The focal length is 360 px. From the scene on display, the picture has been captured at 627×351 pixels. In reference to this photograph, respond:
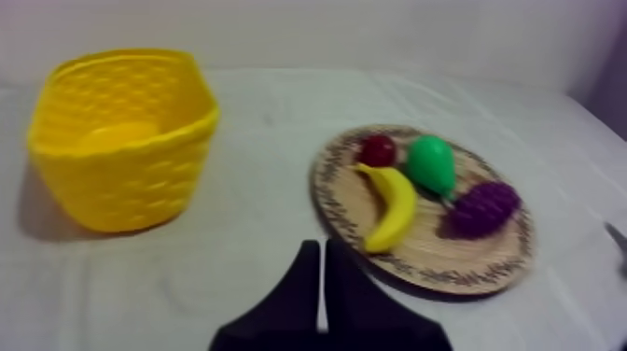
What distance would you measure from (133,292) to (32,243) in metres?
0.136

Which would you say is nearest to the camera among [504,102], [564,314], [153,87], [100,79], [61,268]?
[61,268]

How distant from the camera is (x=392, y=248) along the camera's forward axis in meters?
0.374

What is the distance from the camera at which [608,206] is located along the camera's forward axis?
1.823 feet

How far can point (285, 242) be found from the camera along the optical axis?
370 millimetres

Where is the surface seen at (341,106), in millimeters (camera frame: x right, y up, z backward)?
(50, 126, -628)

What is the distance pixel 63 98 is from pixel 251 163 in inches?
10.44

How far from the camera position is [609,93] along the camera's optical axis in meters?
1.042

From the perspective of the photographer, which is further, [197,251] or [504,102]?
[504,102]

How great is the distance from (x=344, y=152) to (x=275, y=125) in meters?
0.116

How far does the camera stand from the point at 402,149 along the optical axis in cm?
54.3

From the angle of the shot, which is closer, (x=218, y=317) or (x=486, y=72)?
(x=218, y=317)

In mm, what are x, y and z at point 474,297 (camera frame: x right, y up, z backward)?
(174, -129, -347)

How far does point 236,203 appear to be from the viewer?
39.8 centimetres

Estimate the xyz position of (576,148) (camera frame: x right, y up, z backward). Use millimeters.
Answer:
(665, 74, -734)

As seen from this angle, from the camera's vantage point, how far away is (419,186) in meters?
0.481

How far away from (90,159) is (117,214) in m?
0.075

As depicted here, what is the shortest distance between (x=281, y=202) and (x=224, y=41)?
0.394m

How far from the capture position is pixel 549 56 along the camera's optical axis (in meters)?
0.958

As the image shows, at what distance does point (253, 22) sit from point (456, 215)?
0.504 meters

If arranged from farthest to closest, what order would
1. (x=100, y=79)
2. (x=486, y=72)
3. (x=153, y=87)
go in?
(x=486, y=72), (x=153, y=87), (x=100, y=79)

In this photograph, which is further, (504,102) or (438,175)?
(504,102)

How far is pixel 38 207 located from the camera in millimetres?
322
